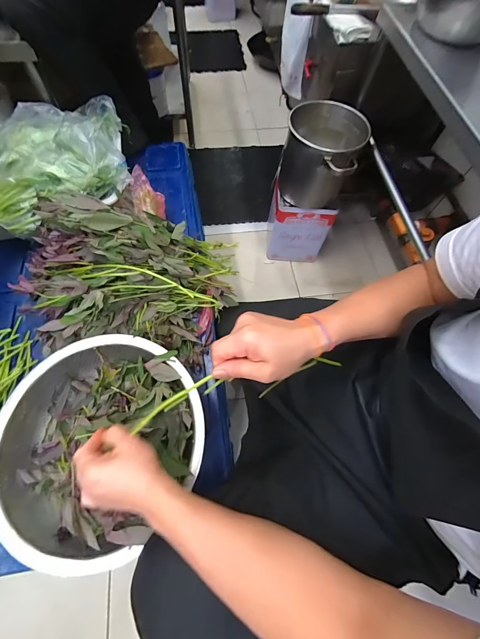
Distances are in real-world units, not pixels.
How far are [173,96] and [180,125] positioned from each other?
14.0 cm

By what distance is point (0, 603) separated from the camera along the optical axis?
2.967 feet

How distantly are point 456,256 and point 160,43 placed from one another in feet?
5.706

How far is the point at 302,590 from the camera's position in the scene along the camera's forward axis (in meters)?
0.306

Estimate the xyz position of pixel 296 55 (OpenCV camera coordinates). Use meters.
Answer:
(0.218, -1.033, 1.069)

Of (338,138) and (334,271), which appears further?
(334,271)

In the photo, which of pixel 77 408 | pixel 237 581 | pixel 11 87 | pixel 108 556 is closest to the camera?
pixel 237 581

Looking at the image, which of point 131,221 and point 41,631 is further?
point 41,631

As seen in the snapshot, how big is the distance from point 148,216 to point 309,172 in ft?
1.956

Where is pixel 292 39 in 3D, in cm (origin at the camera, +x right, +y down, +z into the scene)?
(19.9, -107.7, 104.8)

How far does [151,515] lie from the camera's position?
1.217 ft

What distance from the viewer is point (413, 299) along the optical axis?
0.385m

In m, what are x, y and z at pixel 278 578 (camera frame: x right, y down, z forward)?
(0.037, 0.254, 0.317)

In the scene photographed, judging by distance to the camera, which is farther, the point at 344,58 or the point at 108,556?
the point at 344,58

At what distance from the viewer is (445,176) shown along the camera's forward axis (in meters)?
1.053

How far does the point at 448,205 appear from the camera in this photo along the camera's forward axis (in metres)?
1.125

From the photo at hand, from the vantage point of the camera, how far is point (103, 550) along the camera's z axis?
18.17 inches

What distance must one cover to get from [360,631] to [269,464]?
228mm

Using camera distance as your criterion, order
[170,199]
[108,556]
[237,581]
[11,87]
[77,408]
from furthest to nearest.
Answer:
[11,87] → [170,199] → [77,408] → [108,556] → [237,581]

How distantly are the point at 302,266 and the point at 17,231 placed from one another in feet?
3.634

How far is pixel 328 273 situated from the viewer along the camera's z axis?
1.364 m

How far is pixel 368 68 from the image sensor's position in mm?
867

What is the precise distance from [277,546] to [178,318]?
1.476 feet
